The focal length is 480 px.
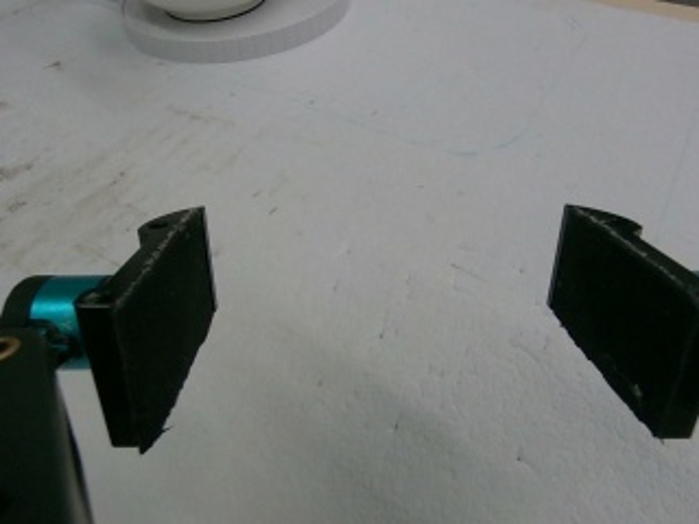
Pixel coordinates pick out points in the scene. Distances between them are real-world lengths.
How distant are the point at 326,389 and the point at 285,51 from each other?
0.238 m

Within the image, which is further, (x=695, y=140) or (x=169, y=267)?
(x=695, y=140)

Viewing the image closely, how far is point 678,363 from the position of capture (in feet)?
0.253

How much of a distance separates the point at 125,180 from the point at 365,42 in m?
0.179

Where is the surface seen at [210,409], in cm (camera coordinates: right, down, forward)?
(-4.6, 4.9, 15.5)

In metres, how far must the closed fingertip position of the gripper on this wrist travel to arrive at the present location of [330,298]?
0.072

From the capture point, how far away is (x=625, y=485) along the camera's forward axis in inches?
5.36

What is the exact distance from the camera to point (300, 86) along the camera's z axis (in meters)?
0.281

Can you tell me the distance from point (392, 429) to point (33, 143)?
9.67 inches

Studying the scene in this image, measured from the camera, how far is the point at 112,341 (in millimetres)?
72

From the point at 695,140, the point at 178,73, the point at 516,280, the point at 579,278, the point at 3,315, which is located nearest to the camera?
the point at 3,315

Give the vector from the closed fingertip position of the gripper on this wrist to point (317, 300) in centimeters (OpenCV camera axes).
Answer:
(-2.0, 0.6, 7.0)

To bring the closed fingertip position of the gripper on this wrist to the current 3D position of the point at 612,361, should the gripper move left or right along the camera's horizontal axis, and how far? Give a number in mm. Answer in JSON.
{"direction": "right", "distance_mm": 44}

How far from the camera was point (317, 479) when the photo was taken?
0.460 ft

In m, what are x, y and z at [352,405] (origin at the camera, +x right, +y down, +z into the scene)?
(0.001, 0.047, 0.155)

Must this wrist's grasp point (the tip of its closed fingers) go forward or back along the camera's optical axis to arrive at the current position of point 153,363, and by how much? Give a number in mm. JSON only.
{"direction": "back", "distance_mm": 30}

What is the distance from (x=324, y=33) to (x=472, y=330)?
0.801ft

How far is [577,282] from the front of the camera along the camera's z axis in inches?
4.07

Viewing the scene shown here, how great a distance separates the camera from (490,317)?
17.4cm

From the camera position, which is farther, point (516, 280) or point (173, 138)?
point (173, 138)

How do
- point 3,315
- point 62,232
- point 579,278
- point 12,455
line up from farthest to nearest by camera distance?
point 62,232
point 579,278
point 3,315
point 12,455

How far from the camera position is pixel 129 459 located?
0.144 meters

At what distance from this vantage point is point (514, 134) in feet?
0.798

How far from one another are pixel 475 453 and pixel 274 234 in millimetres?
117

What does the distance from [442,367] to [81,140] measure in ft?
0.737

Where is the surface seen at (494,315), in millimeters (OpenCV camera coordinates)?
(53, 20, 175)
